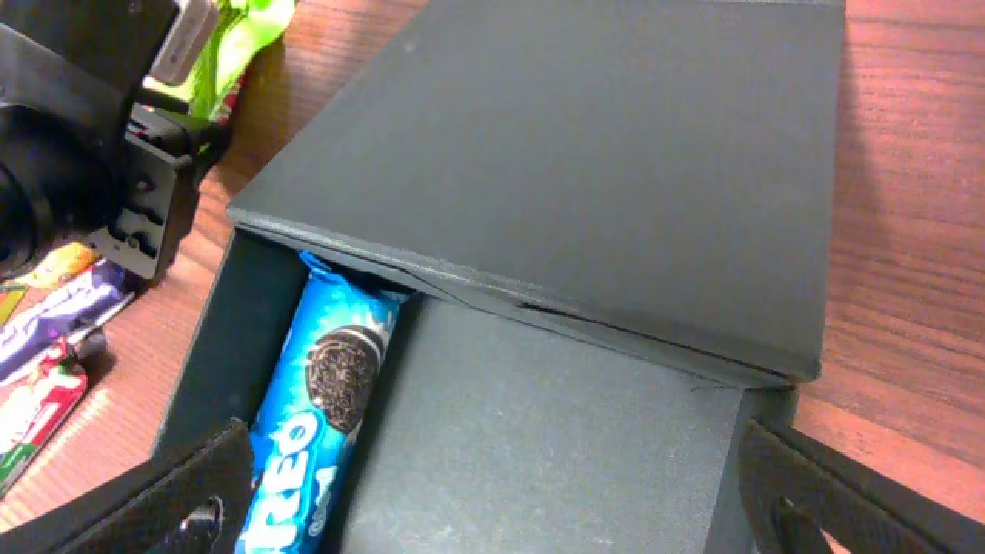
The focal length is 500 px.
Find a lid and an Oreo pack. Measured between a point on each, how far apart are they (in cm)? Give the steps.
Lid: pixel (570, 156), depth ≈ 18.7 cm
Oreo pack: pixel (313, 408), depth ≈ 20.6 cm
Difference across the image ≈ 14.3 cm
Depth difference = 20.6 − 18.7 = 1.9 cm
Straight-line distance = √(difference across the image² + depth difference²) = √(14.3² + 1.9²) = 14.4 cm
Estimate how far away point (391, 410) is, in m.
0.237
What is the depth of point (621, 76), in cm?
21.3
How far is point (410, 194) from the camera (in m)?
0.185
